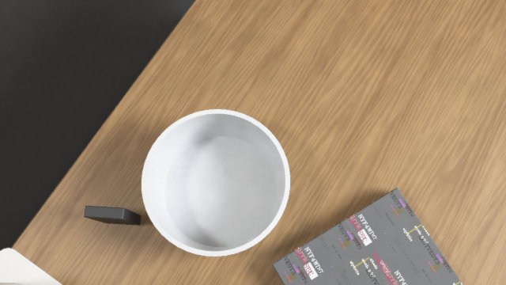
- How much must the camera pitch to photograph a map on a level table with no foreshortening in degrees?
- 15 deg.
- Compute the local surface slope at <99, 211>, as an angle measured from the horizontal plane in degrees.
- 0 deg.
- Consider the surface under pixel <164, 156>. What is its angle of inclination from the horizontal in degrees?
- 84 deg.
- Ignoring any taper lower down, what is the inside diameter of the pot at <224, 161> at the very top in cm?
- 13.5 cm.
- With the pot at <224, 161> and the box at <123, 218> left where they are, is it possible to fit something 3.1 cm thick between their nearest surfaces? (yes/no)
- No.
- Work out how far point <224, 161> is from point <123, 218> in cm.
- 12.9 cm.
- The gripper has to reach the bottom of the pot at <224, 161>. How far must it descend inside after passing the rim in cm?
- 6.1 cm.
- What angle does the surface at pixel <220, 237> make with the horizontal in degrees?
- 0 deg.
